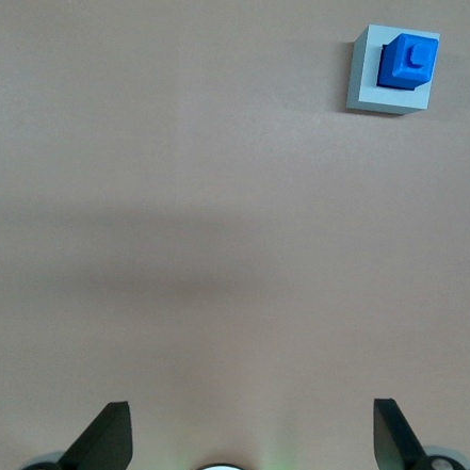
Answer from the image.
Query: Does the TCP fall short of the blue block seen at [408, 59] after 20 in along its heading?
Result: No
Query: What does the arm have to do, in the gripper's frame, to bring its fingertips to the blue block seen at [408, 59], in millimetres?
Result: right by 149, up by 233 and forward by 333
